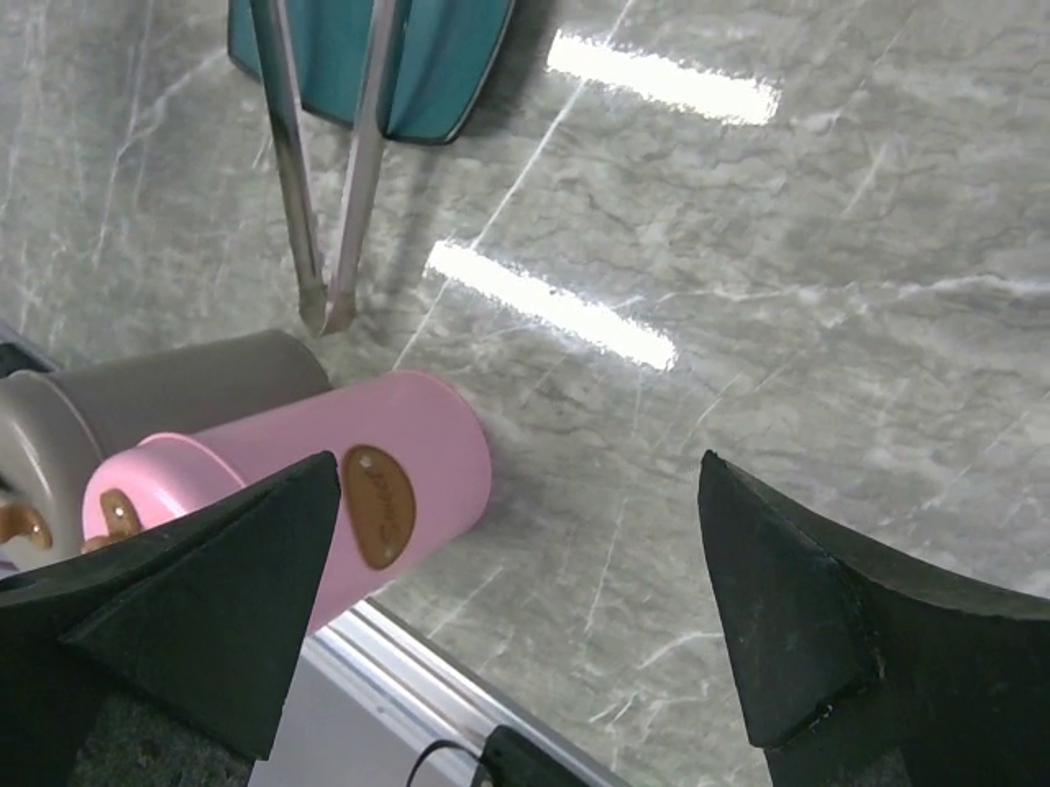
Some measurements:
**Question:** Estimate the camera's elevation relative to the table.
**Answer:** about 28.1 cm

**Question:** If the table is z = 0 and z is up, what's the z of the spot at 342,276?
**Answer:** about 3.4 cm

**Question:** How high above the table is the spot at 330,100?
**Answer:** about 1.9 cm

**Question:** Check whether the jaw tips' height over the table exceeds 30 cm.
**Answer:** nope

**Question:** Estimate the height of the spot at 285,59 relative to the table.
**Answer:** about 2.8 cm

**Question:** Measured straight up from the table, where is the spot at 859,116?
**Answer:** about 0.0 cm

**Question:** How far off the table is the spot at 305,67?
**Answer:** about 1.9 cm

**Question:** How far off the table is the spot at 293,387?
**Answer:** about 2.8 cm

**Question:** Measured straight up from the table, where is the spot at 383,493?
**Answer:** about 8.5 cm

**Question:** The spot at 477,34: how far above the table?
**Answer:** about 2.1 cm

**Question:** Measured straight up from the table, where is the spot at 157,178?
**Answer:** about 0.0 cm

